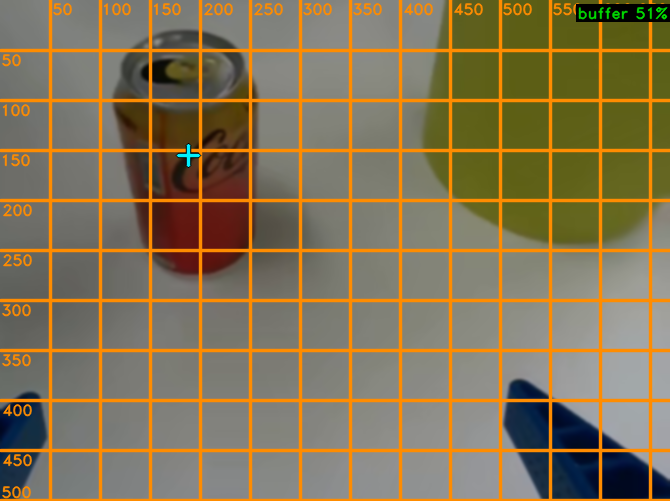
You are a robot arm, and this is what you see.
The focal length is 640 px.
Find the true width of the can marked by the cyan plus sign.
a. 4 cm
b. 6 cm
b
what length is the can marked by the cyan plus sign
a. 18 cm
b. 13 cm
b
